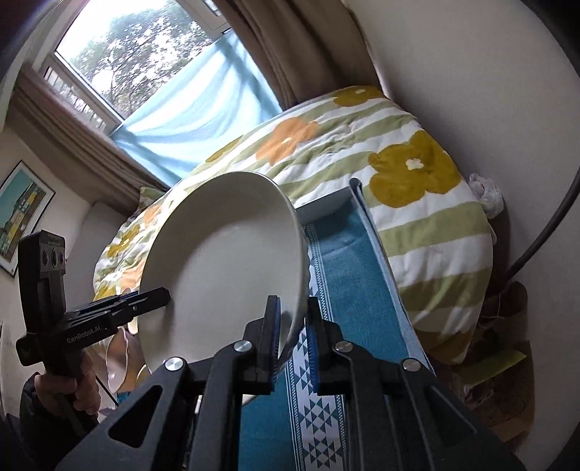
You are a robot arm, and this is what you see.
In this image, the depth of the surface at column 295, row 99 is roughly 1039 mm.
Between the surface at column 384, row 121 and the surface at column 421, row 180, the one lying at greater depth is the surface at column 384, row 121.
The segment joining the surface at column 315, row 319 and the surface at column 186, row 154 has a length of 1665 mm.
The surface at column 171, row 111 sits 1102 mm from the camera.
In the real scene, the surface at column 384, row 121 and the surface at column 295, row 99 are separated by 637 mm, point to point.
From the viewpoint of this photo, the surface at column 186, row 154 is 1390 mm away.
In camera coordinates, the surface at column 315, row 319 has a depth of 92 mm.
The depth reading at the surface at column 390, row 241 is 453 mm.
